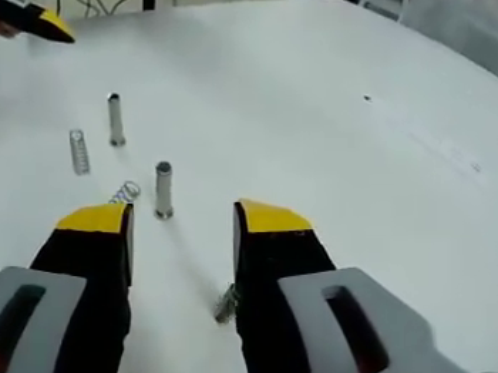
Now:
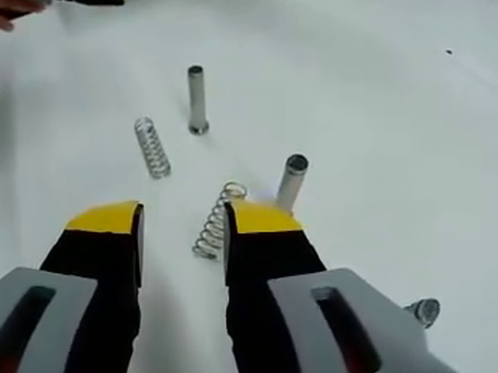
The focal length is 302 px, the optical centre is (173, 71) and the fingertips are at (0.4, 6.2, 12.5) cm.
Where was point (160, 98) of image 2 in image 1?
[94, 118]
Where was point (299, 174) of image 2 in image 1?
[165, 178]
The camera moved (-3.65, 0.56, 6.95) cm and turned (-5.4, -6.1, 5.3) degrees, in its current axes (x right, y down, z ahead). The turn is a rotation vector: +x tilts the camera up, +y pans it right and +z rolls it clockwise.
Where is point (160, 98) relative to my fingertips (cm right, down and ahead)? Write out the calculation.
Match in image 1: (94, 118)
Lens distortion: too large to triangulate
Estimated depth ≈ 28.0 cm
Right of the camera = (x − centre x) × depth ÷ focal length = (160 − 173) × 28.0 ÷ 302 = -1.2 cm
Down from the camera = (y − centre y) × depth ÷ focal length = (98 − 71) × 28.0 ÷ 302 = 2.5 cm
From the fingertips = (right, down, depth) − fingertips = (-1.2, 2.5, 28.0) − (0.4, 6.2, 12.5) = (-1.6, -3.7, 15.5) cm
Between the fingers? no
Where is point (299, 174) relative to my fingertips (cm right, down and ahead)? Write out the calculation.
Match in image 1: (165, 178)
Lens distortion: too large to triangulate
Estimated depth ≈ 13.5 cm
Right of the camera ≈ 6.3 cm
Down from the camera ≈ 5.1 cm
From the fingertips = (right, down, depth) − fingertips = (6.3, 5.1, 13.5) − (0.4, 6.2, 12.5) = (5.9, -1.1, 1.0) cm
Between the fingers? no
